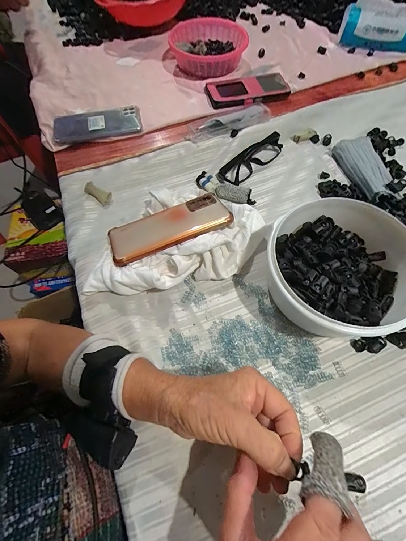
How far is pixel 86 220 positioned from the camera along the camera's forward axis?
1.297 feet

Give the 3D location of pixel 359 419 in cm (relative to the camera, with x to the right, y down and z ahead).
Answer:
(16.6, 15.8, 26.6)

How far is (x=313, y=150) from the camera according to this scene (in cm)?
45.3

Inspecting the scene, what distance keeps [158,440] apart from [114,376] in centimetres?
8.6

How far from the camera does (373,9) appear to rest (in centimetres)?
56.4

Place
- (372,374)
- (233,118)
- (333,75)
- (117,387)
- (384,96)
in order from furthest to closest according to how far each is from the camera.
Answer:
(333,75)
(384,96)
(233,118)
(372,374)
(117,387)

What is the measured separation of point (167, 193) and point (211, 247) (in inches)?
4.94

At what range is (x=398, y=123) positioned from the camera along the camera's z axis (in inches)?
18.96

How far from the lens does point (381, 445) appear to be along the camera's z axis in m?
0.256

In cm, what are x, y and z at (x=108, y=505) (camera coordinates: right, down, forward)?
(-10.8, 26.6, 28.4)

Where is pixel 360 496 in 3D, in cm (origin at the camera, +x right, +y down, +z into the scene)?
(15.0, 21.4, 23.8)

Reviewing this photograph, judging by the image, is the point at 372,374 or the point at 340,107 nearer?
the point at 372,374

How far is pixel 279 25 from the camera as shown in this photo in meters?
0.698

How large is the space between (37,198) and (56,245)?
0.520 feet

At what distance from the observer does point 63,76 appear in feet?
1.827

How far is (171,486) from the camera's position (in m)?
0.238

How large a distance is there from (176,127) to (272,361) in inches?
18.20

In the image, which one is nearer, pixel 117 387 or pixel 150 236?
pixel 117 387

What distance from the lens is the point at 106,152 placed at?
0.480 meters

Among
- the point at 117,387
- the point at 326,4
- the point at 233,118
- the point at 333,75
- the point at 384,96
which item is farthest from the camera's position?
the point at 326,4

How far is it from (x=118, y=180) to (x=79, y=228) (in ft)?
0.342

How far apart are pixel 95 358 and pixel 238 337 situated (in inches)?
6.27

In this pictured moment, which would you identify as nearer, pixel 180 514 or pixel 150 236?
pixel 180 514
